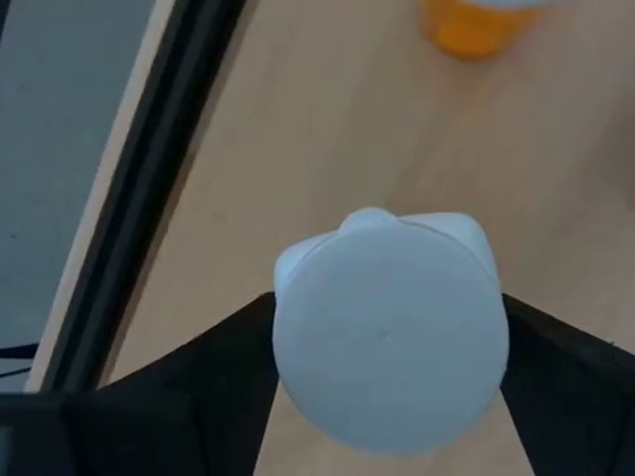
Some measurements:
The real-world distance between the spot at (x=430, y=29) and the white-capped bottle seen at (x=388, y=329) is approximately 10.9 cm.
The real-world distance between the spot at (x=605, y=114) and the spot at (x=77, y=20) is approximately 131.4 cm.
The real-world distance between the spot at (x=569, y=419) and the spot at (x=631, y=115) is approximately 11.0 cm.
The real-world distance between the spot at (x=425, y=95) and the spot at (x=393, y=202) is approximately 3.8 cm.
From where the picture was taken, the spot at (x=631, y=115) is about 13.0 cm away.
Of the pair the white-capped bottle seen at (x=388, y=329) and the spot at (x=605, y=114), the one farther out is the spot at (x=605, y=114).
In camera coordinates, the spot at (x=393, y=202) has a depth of 15.2 cm.
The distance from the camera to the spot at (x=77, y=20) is 112.5 cm.
